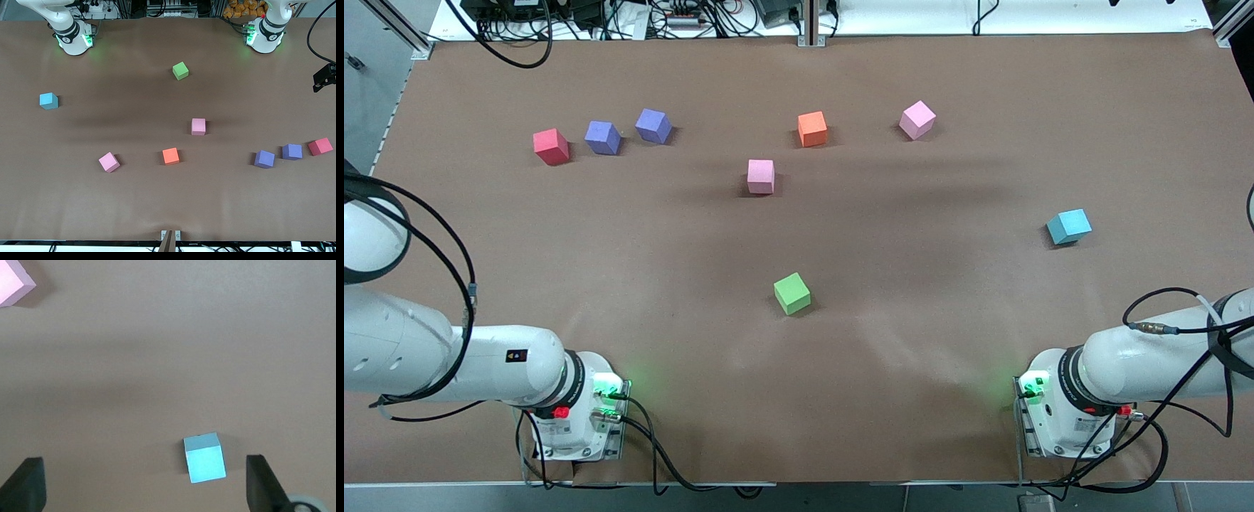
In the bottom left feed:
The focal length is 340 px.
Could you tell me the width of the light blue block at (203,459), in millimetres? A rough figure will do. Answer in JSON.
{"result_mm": 64}
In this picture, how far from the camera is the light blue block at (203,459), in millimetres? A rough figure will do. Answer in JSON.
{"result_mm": 580}
